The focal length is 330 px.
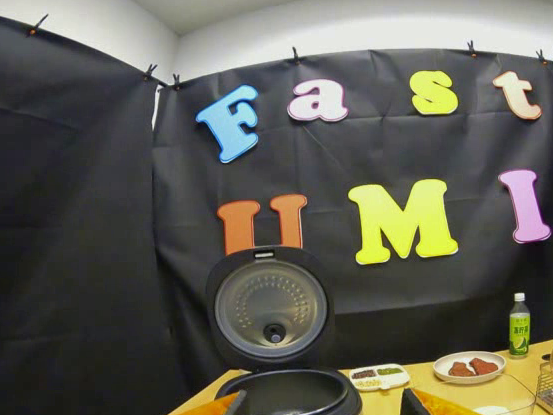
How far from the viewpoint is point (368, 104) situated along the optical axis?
3.644 feet

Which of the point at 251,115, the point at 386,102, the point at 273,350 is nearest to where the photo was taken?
the point at 273,350

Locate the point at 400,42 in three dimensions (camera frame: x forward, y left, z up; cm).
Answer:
(117.3, -49.3, 87.0)

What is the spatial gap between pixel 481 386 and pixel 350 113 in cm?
107.2

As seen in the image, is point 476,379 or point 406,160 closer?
point 476,379

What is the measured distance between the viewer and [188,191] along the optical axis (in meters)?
1.168

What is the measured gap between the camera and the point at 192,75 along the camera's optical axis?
1.422 metres

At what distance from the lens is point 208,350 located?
1.016 m

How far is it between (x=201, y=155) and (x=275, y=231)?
0.464 metres

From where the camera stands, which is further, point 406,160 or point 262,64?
point 262,64

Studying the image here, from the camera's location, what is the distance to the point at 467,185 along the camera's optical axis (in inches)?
37.30

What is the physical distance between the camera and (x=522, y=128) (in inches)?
36.14

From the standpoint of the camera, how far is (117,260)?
3.170ft

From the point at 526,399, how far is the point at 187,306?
108.0cm

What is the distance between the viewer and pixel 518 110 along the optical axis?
0.933 meters

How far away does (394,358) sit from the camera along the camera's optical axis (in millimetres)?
859

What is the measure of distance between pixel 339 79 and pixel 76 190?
1050 mm

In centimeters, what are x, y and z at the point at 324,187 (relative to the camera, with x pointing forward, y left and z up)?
(107.1, -16.0, 7.9)

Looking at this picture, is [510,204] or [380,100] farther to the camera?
[380,100]

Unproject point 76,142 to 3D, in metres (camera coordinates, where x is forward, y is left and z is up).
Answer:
(0.928, 0.701, 0.285)

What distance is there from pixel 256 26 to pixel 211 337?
2083mm

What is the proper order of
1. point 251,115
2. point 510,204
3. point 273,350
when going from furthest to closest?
point 251,115 → point 510,204 → point 273,350

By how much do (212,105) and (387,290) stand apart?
1.055 m
